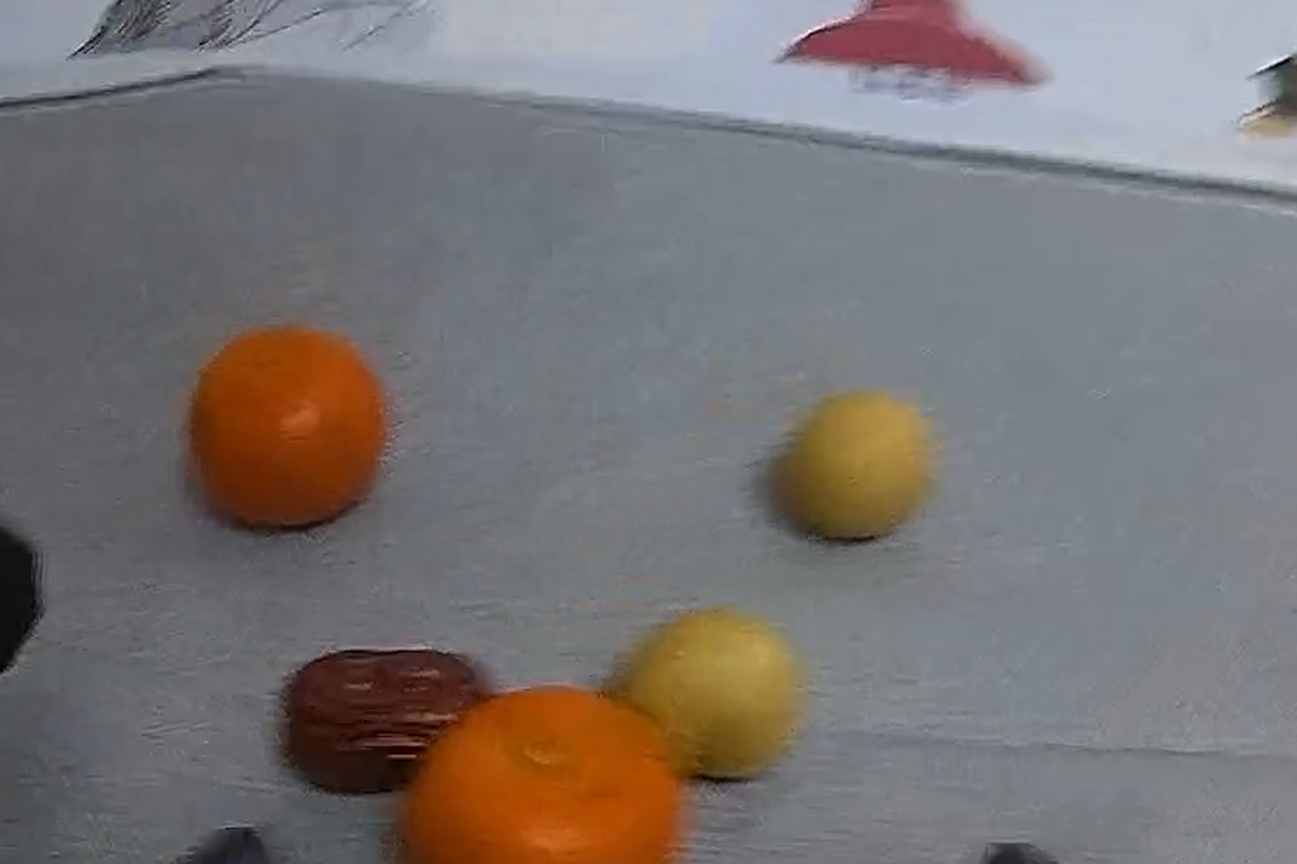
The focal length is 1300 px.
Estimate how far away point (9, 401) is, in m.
0.25
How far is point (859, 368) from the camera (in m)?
0.26
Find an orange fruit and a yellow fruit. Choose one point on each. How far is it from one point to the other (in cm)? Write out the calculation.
Orange fruit: pixel (540, 816), depth ≈ 15.7 cm
Yellow fruit: pixel (713, 675), depth ≈ 17.9 cm
Difference in the image plane ≈ 2.7 cm
Depth difference = 17.9 − 15.7 = 2.2 cm
Total distance = √(difference in the image plane² + depth difference²) = √(2.7² + 2.2²) = 3.5 cm
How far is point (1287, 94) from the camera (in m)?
0.37
